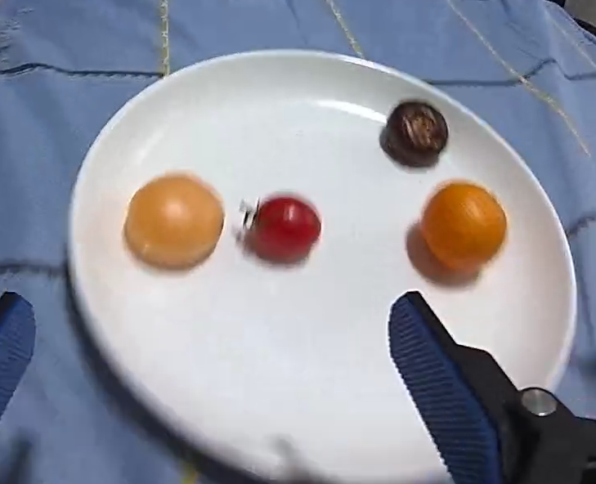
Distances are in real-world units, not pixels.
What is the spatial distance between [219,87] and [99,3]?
0.608ft

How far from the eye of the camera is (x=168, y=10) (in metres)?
0.38

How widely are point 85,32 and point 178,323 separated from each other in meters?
0.26

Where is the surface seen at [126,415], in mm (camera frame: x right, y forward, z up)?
(-67, 191, -74)

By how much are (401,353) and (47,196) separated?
208 millimetres

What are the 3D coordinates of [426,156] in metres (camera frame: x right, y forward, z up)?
(0.079, 0.298, 0.050)

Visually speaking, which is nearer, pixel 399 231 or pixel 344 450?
pixel 344 450

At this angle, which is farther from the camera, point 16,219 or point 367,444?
point 16,219

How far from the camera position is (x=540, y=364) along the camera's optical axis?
214 mm

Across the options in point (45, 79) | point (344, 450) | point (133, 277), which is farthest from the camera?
point (45, 79)

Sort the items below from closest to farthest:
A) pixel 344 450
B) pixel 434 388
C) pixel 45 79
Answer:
pixel 434 388
pixel 344 450
pixel 45 79

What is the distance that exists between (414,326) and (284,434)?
10.6 centimetres

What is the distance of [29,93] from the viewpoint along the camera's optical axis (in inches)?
11.29

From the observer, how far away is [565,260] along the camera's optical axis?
0.816 feet

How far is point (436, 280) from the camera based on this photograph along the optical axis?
0.26 metres

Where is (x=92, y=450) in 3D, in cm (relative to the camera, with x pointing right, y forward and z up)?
(-7.8, 17.9, -8.7)

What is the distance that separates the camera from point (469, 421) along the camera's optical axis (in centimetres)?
8.3

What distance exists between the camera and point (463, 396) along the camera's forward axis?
87 mm

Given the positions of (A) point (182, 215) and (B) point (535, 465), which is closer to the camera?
(B) point (535, 465)

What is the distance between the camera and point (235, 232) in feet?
0.82

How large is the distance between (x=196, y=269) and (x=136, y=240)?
3.2 centimetres

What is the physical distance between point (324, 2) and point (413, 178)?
233 millimetres

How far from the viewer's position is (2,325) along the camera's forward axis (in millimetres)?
92
